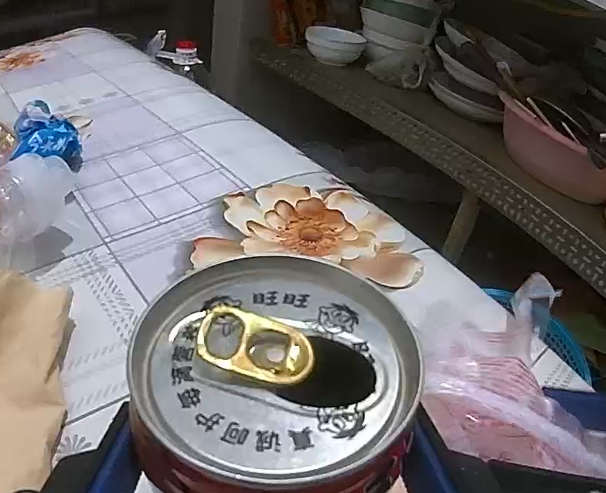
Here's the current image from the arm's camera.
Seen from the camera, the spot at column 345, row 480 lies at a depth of 79 mm.
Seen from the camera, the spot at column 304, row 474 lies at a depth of 78 mm.
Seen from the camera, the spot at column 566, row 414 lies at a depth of 172 mm.
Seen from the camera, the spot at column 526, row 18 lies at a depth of 894 mm.
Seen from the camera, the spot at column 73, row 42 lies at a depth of 558 mm.
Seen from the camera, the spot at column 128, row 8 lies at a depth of 1286 mm.
